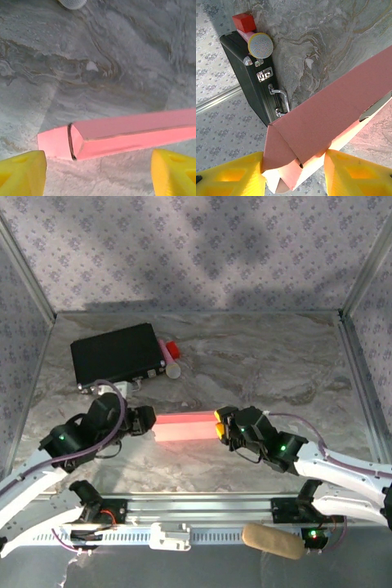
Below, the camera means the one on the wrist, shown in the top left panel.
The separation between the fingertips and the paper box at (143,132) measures 0.08 meters.
